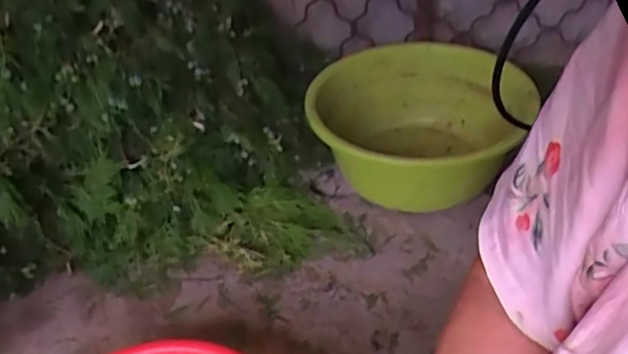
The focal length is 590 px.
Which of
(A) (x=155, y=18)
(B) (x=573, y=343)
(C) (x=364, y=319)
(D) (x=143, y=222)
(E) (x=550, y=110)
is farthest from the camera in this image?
(A) (x=155, y=18)

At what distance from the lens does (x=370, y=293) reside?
1.036 m

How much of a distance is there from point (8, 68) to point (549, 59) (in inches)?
47.74

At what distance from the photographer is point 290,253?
1.118 m

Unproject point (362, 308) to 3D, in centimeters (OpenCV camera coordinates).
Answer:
(8.3, 22.6, 101.7)

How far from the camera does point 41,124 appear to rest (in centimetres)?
111.1

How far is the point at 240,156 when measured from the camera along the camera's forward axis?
1.254m

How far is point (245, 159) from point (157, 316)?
37.9cm

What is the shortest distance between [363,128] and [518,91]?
0.336 m

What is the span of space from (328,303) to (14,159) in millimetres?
611

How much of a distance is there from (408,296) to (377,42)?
703 mm

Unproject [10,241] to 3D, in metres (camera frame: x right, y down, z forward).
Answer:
(-0.587, 0.125, 1.146)

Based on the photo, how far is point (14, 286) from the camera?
1100 mm

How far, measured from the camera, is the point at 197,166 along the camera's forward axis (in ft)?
3.948

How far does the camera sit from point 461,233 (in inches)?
44.13

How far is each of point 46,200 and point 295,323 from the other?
0.509 metres

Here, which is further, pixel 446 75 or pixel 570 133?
pixel 446 75

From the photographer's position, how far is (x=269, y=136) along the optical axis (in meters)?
1.332

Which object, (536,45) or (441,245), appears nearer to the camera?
(441,245)

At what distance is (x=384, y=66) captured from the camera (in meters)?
1.371

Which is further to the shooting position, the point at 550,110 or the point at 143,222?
the point at 143,222

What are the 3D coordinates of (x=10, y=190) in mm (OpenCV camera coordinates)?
(-511, 23, 997)

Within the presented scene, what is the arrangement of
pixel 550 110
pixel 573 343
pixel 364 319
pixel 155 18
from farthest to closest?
pixel 155 18 → pixel 364 319 → pixel 550 110 → pixel 573 343
